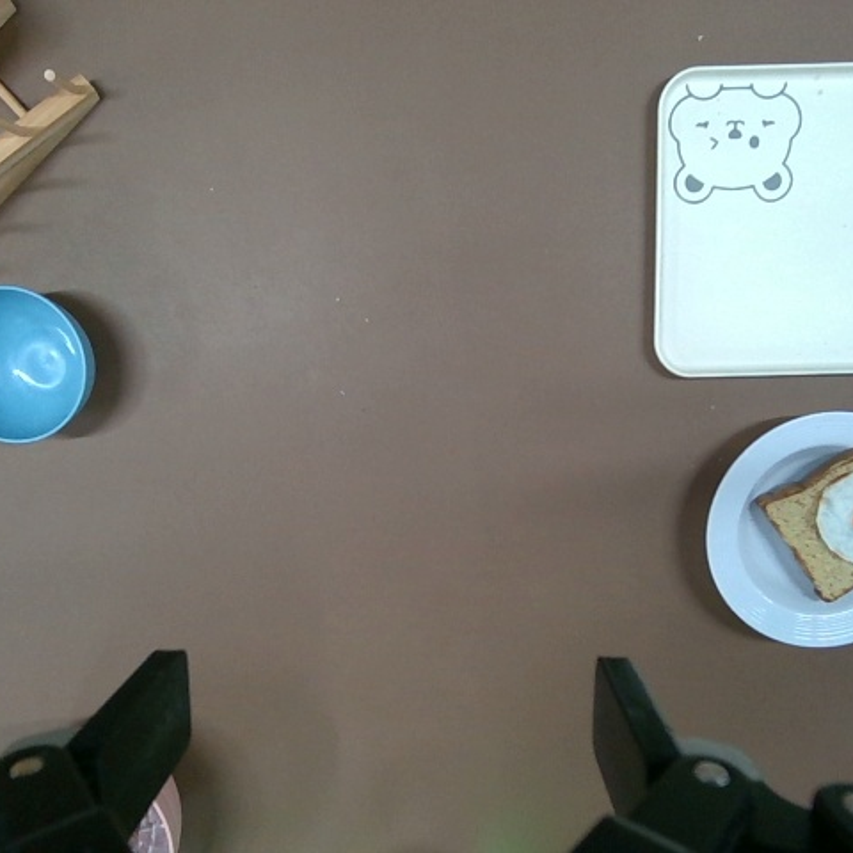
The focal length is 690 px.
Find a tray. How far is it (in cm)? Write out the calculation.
Position in the image: (829, 221)
Edge pixels: (827, 64), (827, 372)
Apparent size = 372 - 64 = 308 px
Actual size ~ 26.7 cm
Depth = focal length * actual size / apparent size = 690 * 26.7 / 308 = 59.8 cm
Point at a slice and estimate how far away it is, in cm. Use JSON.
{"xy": [793, 507], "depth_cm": 59.9}
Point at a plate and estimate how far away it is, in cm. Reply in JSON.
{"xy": [761, 581], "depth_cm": 63.8}
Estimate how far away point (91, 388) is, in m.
0.614
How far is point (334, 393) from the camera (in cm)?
64.1
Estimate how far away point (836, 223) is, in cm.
61.1
